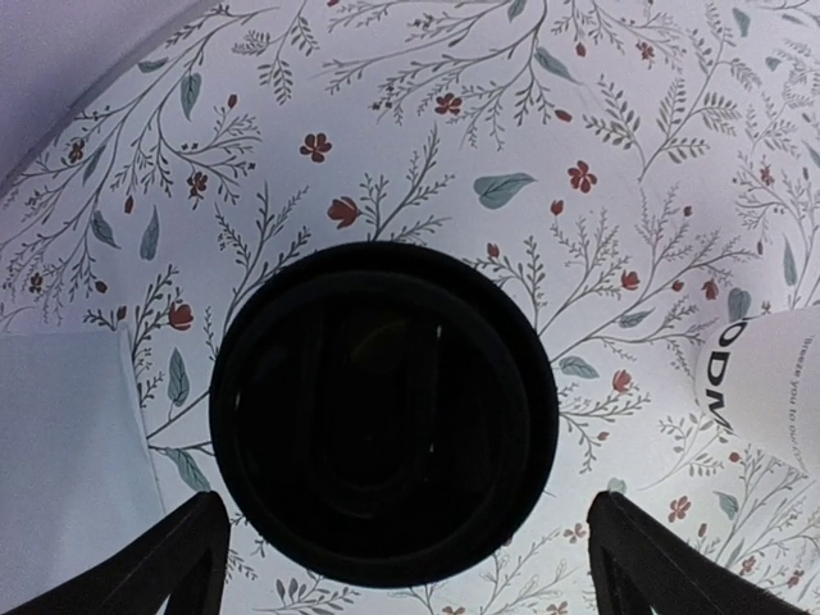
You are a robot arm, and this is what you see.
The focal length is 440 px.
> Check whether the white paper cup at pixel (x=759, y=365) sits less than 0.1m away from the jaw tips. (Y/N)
N
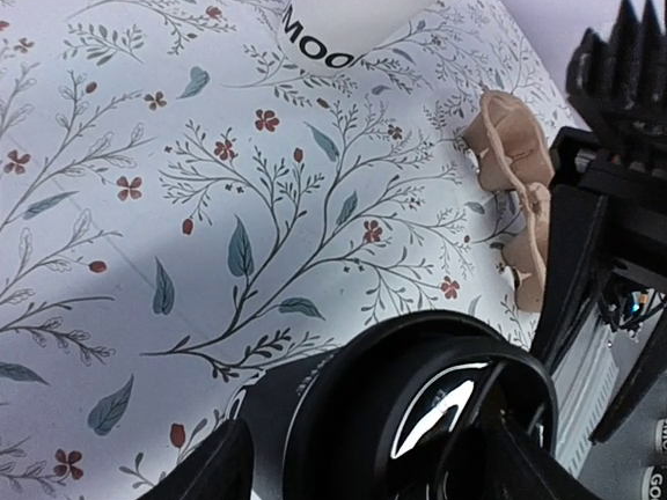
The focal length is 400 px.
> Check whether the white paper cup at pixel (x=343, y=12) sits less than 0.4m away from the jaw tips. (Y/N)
Y
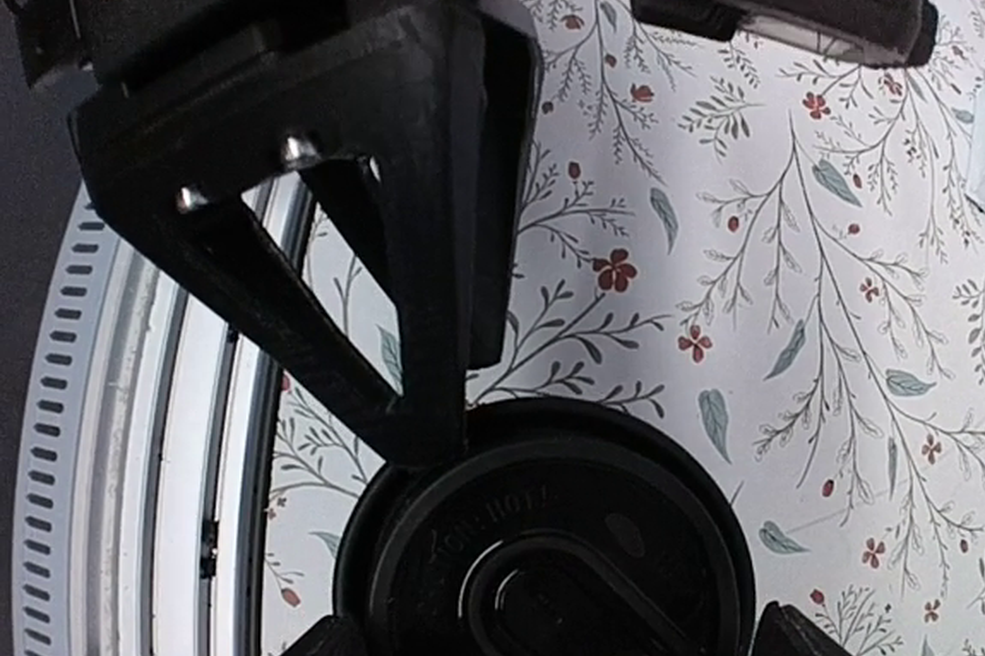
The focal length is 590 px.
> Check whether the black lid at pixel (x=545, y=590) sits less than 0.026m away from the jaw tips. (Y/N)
Y
